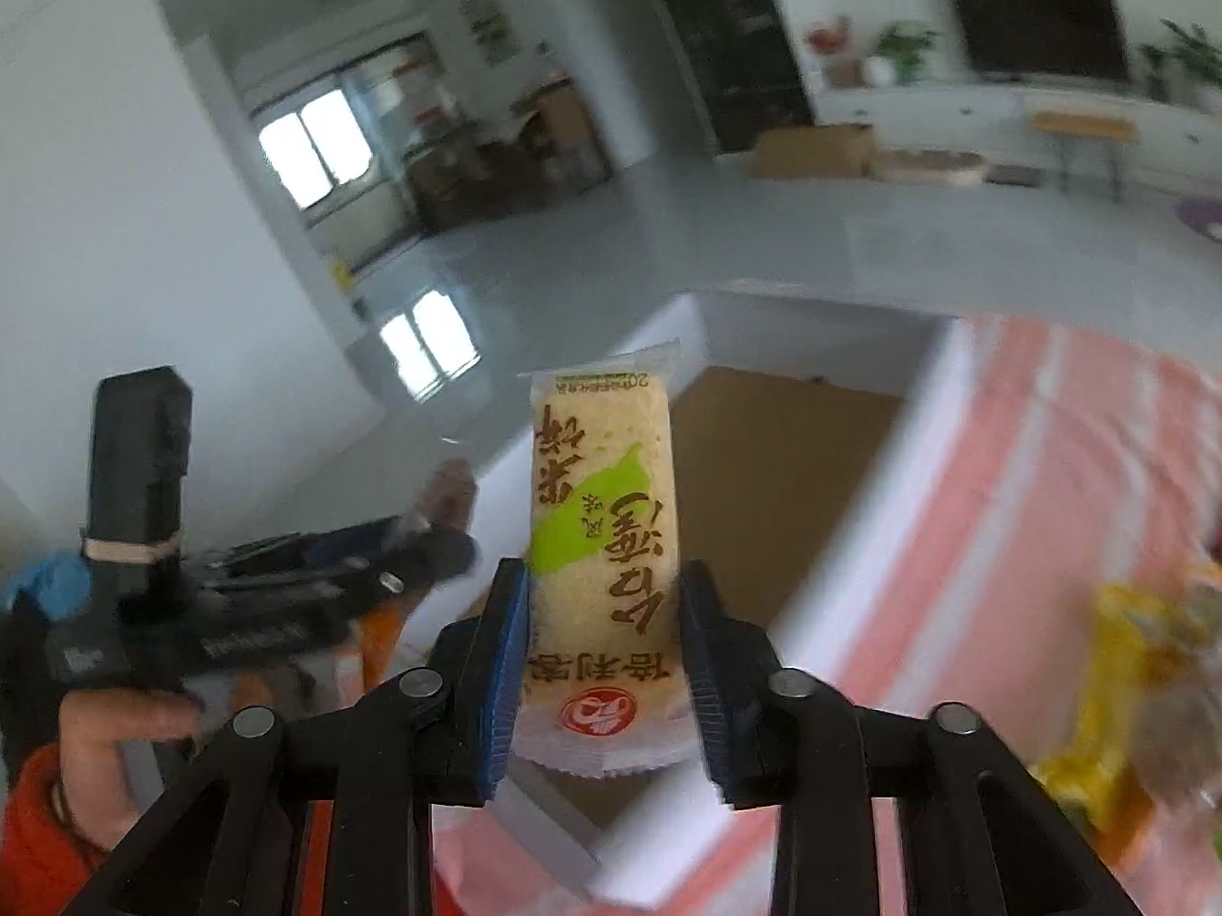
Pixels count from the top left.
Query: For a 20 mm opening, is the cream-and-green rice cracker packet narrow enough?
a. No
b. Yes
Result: a.
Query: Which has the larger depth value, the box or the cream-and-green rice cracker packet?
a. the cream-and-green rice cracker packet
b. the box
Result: b.
